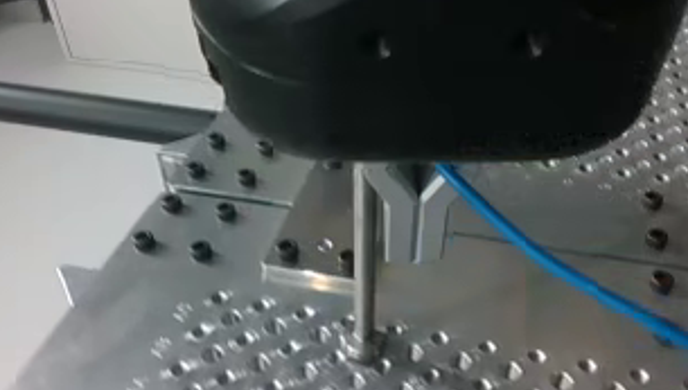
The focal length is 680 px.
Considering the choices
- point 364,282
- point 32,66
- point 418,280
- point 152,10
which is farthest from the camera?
point 32,66

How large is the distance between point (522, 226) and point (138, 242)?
0.190 metres

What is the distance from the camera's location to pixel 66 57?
1939mm

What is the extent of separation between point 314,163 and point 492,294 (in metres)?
0.133

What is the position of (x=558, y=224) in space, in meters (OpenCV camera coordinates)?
(0.109, 0.015, 0.346)

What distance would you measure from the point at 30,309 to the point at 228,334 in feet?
3.675

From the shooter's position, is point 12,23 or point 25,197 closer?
point 25,197

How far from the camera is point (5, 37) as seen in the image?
2080 mm

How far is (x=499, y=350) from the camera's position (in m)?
0.284

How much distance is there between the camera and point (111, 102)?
500 millimetres

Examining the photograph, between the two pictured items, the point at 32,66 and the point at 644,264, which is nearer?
the point at 644,264

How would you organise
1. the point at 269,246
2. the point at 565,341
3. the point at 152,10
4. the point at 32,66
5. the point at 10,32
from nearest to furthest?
the point at 565,341 → the point at 269,246 → the point at 152,10 → the point at 32,66 → the point at 10,32

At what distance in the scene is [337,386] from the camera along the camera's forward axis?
10.72 inches

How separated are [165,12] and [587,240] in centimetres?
158.1

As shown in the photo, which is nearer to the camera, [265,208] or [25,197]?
[265,208]

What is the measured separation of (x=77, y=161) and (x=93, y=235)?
0.877 ft

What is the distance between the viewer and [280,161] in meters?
0.394

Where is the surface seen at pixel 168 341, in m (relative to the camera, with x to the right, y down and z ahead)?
(-0.075, 0.062, 0.294)

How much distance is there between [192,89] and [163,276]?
1.553 meters

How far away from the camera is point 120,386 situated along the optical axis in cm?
27.6

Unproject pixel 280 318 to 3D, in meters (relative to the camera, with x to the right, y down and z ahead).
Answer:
(-0.028, 0.055, 0.302)

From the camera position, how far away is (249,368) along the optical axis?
28.1 cm

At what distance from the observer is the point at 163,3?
1.718 m
